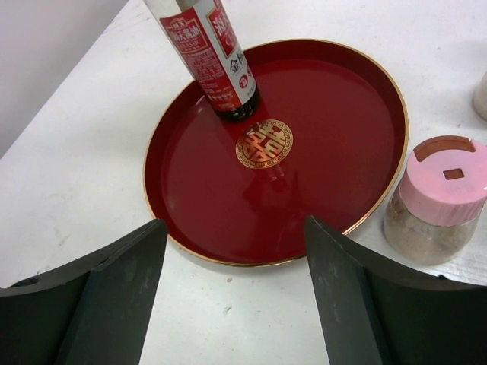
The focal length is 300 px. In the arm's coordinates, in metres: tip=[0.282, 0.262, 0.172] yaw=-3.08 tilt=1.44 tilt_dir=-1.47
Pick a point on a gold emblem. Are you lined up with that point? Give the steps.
Gold emblem: at (264, 144)
Going straight down, the gripper lands at: (297, 290)
Offset right in the picture ≈ -0.019 m
Offset up in the picture ≈ 0.167 m
Picture right, in the arm's axes = (cos(yaw), sin(yaw)) = (cos(-3.08), sin(-3.08)) = (-0.998, -0.062)
Picture up, in the arm's axes = (-sin(yaw), cos(yaw)) = (0.062, -0.998)
Move = offset right · picture right + offset up · picture up = -0.019 · (-0.998, -0.062) + 0.167 · (0.062, -0.998) = (0.029, -0.165) m
Goal = tip + move = (0.282, 0.262) + (0.029, -0.165) = (0.311, 0.097) m
Length of the move = √(0.029² + (-0.165)²) = 0.168 m
Lined up (within 0.02 m)? 0.168 ≥ 0.02, so no
